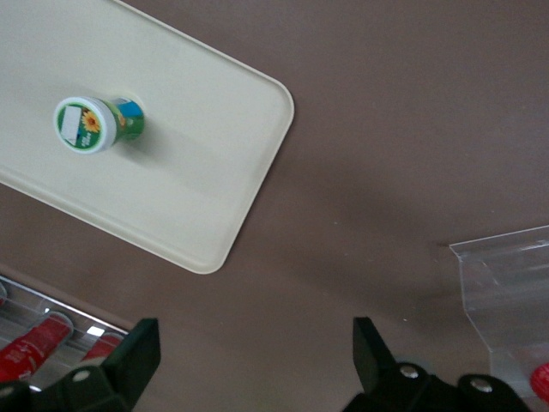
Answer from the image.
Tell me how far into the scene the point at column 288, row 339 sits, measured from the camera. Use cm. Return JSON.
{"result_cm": 48.8}

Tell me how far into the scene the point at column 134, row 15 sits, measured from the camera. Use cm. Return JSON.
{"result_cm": 36.0}

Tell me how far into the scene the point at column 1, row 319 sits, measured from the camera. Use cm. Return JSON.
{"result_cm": 50.9}

